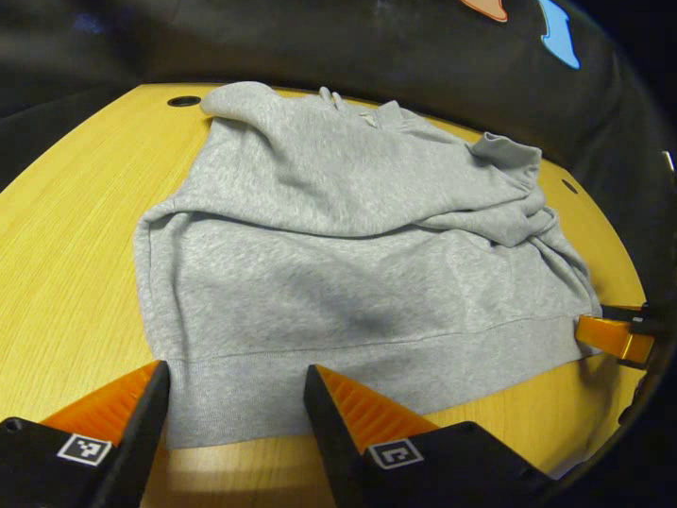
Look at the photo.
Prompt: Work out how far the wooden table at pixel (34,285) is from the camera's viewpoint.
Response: 12.4cm.

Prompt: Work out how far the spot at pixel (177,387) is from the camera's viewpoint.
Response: 12.0cm.

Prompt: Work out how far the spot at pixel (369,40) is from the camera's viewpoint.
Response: 40.0cm.

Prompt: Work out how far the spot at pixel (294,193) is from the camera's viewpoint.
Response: 21.4cm.

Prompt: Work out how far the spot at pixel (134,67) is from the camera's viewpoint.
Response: 36.2cm.

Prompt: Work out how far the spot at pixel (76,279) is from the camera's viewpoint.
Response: 14.1cm.

